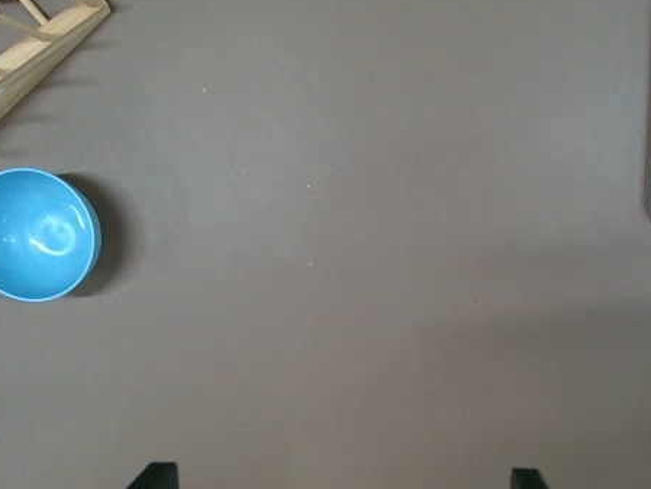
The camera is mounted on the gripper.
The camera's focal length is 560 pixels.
Say the depth of point (318, 318).
Answer:
633 mm
Tell me the distance from the viewpoint to point (647, 465).
Answer:
610 mm
400 mm: is point (61, 218) farther than that from the camera? Return a boolean.
Answer:
True
